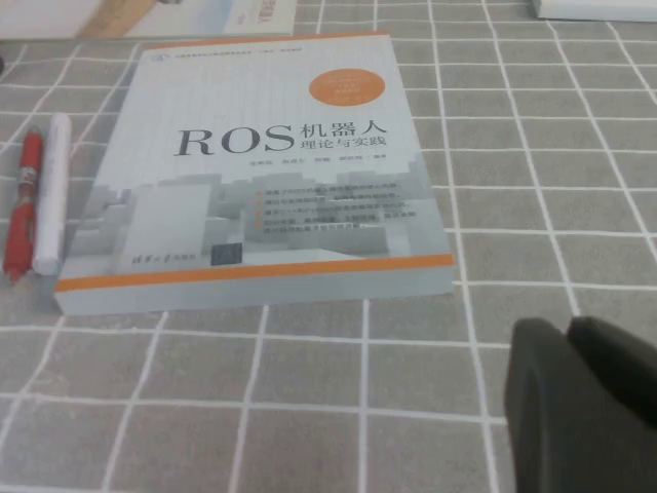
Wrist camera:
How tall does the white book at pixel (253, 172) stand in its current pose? Around 1.9 cm
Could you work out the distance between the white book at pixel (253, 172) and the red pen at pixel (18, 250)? Around 12.8 cm
